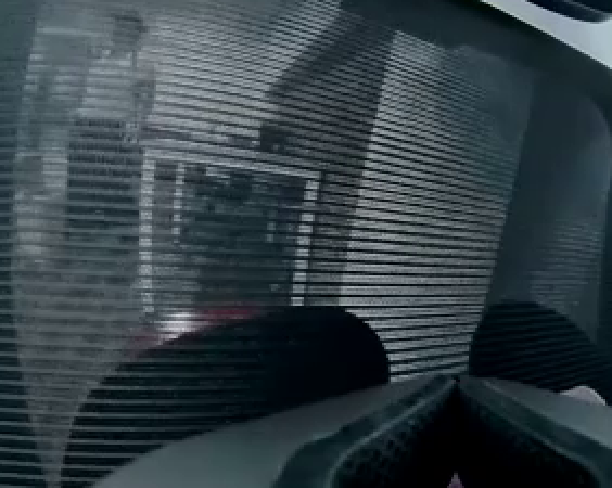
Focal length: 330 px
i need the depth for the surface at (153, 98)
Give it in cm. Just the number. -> 13.7
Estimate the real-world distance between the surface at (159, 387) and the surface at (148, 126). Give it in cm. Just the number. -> 9.7
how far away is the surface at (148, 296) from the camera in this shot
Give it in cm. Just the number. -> 12.8
